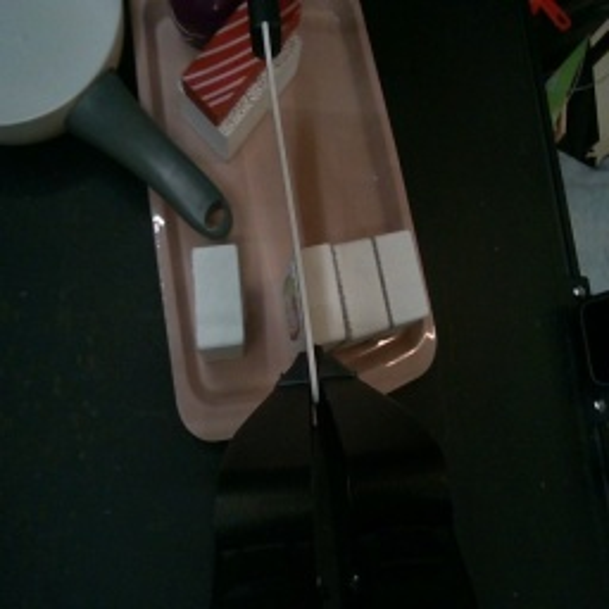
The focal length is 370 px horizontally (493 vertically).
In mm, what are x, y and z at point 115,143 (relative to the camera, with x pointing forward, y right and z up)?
(189, -98, 63)

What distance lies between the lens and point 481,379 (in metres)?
0.242

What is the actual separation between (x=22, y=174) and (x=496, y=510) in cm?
31.3

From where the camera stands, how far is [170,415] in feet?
0.657

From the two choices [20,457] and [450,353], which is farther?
[450,353]

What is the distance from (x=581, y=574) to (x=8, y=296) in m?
0.353

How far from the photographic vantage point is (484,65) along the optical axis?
0.288m

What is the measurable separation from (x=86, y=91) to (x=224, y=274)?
0.103 meters

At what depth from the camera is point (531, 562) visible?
226 millimetres

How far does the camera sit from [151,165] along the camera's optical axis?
0.191 meters

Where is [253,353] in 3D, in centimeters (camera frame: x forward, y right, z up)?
(20.9, -3.0, -1.9)

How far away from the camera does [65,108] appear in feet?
0.603

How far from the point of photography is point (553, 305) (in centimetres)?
26.1

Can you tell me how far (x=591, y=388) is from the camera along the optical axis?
240mm

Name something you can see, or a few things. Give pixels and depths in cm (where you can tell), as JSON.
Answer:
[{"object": "pink tray", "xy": [360, 143], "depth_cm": 24.7}, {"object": "white-bladed knife", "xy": [289, 191]}]

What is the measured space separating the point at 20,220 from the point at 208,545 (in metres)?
0.201

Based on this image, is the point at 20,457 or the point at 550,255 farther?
the point at 550,255
